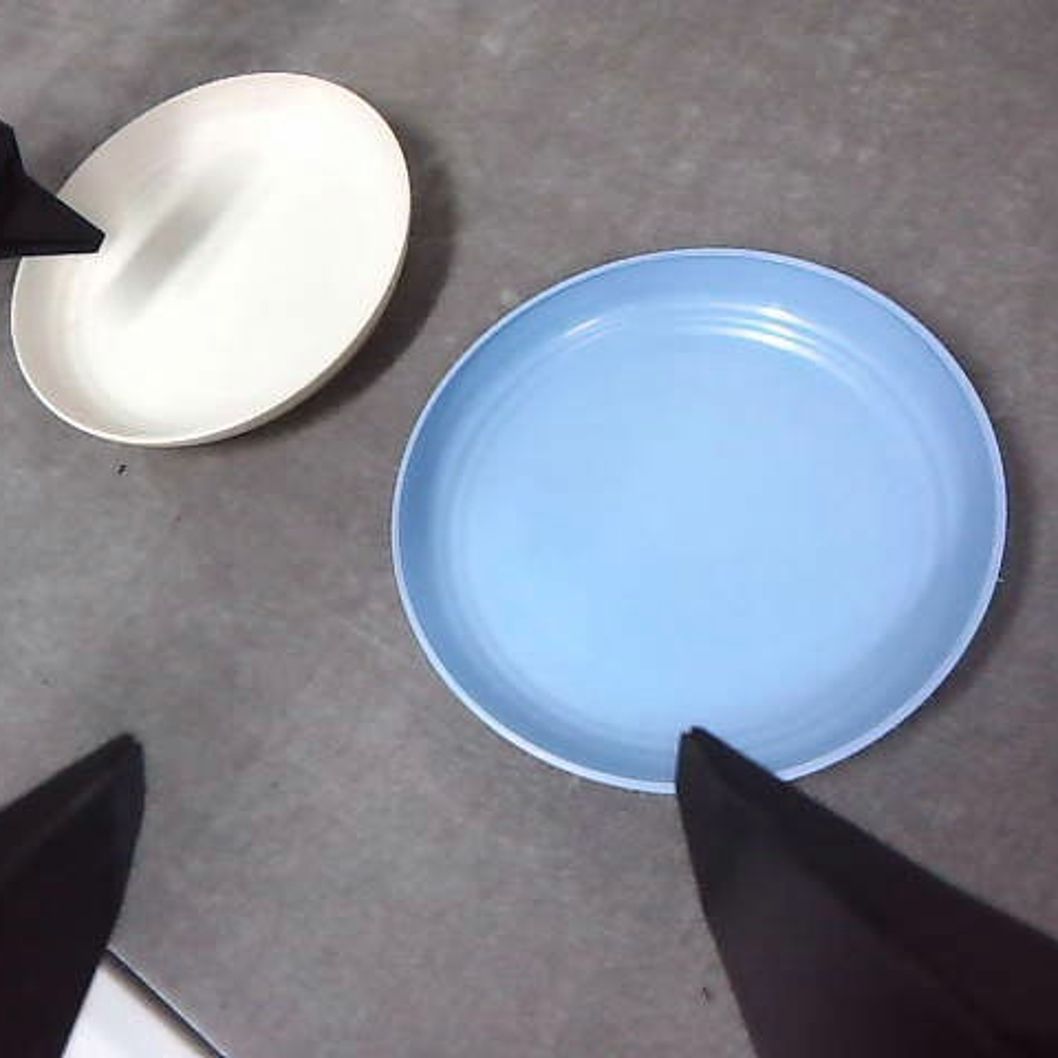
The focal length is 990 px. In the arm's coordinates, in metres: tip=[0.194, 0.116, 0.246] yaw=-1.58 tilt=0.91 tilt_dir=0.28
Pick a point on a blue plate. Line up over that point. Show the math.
Blue plate: pixel (702, 508)
Spot straight below the gripper: (655, 940)
Gap right in the picture ≈ 0.033 m
Gap up in the picture ≈ 0.140 m
Picture right, in the arm's axes = (cos(yaw), sin(yaw)) = (cos(-1.58), sin(-1.58)) = (-0.009, -1.000)
Picture up, in the arm's axes = (-sin(yaw), cos(yaw)) = (1.000, -0.009)
Move = gap right × picture right + gap up × picture up = 0.033 × (-0.009, -1.000) + 0.140 × (1.000, -0.009) = (0.140, -0.034) m
Target = tip + move = (0.194, 0.116) + (0.140, -0.034) = (0.334, 0.082) m
Length of the move = √(0.140² + (-0.034)²) = 0.144 m
Lined up before moving (within 0.02 m)? 0.144 ≥ 0.02, so no
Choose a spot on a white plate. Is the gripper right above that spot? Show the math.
White plate: pixel (219, 254)
Spot straight below the gripper: (655, 940)
Gap right in the picture ≈ -0.170 m
Gap up in the picture ≈ 0.305 m
Picture right, in the arm's axes = (cos(yaw), sin(yaw)) = (cos(-1.58), sin(-1.58)) = (-0.009, -1.000)
Picture up, in the arm's axes = (-sin(yaw), cos(yaw)) = (1.000, -0.009)
Move = gap right × picture right + gap up × picture up = -0.170 × (-0.009, -1.000) + 0.305 × (1.000, -0.009) = (0.307, 0.167) m
Target = tip + move = (0.194, 0.116) + (0.307, 0.167) = (0.501, 0.283) m
Length of the move = √(0.307² + 0.167²) = 0.349 m
Lined up (within 0.02 m)? 0.349 ≥ 0.02, so no
